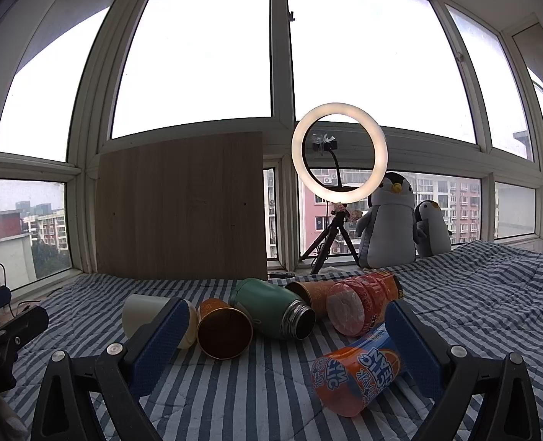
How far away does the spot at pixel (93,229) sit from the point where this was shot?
~67.3 centimetres.
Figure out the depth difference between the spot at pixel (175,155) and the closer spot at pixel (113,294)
~16.8 centimetres.
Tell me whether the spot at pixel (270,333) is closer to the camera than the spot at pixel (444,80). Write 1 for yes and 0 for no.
1
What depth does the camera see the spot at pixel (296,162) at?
~62.7 centimetres.
